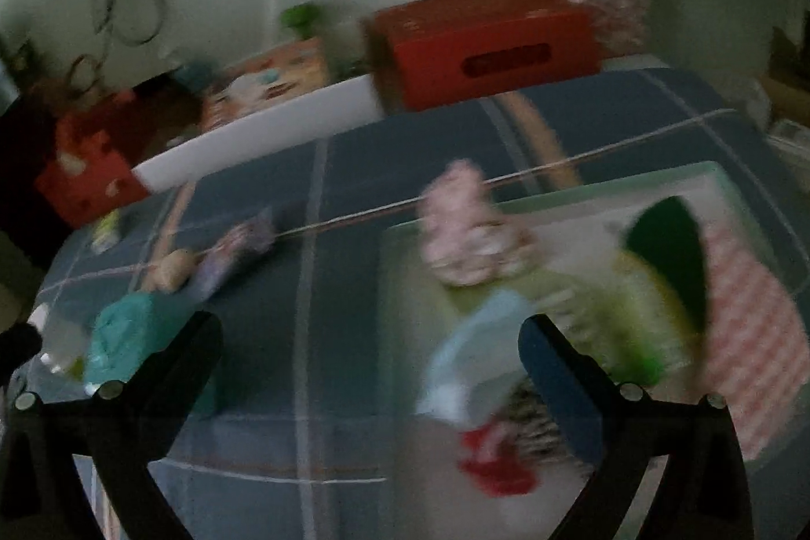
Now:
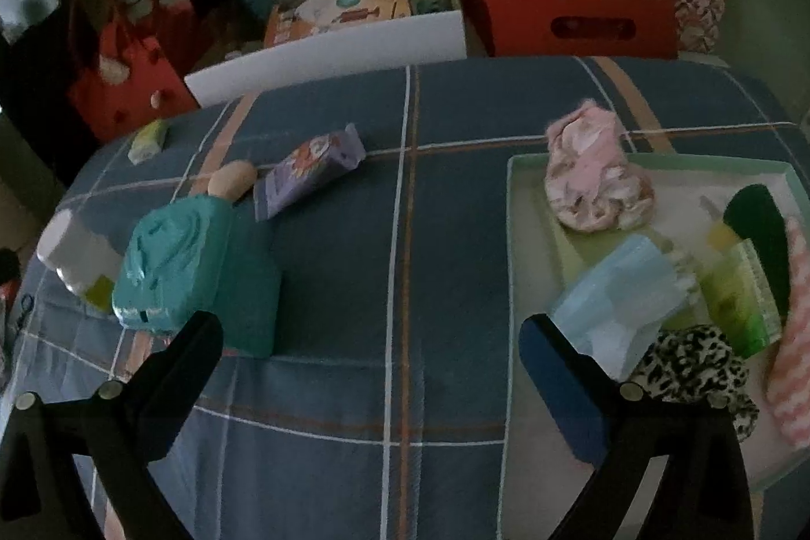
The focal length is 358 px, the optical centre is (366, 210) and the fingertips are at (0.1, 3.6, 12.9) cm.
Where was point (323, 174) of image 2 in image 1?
[243, 258]
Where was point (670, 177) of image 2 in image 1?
[567, 211]
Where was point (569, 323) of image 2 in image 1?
[432, 379]
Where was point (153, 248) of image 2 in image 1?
[109, 337]
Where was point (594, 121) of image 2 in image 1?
[460, 184]
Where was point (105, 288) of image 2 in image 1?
[80, 369]
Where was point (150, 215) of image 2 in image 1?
[106, 310]
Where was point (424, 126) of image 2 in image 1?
[331, 199]
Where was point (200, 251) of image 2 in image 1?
[142, 338]
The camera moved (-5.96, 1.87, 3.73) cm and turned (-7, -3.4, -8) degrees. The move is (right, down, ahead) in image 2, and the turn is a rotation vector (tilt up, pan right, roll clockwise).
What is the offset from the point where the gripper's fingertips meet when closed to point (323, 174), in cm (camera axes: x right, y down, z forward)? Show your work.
Same point in image 1: (243, 258)
Lens distortion: too large to triangulate
Depth ≈ 26.8 cm
Right of the camera = (x − centre x) × depth / focal length = (323 − 366) × 26.8 / 358 = -3.2 cm
Down from the camera = (y − centre y) × depth / focal length = (174 − 210) × 26.8 / 358 = -2.7 cm
From the fingertips = (right, down, depth) − fingertips = (-3.2, -2.7, 26.8) − (0.1, 3.6, 12.9) = (-3.3, -6.3, 13.9) cm
Is that point where the fingertips would close? no
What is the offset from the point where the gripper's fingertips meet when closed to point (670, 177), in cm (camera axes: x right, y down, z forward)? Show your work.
Same point in image 1: (567, 211)
Lens distortion: too large to triangulate
Depth ≈ 19.2 cm
Right of the camera ≈ 22.4 cm
Down from the camera ≈ -2.5 cm
From the fingertips = (right, down, depth) − fingertips = (22.4, -2.5, 19.2) − (0.1, 3.6, 12.9) = (22.3, -6.1, 6.3) cm
Is that point where the fingertips would close? no
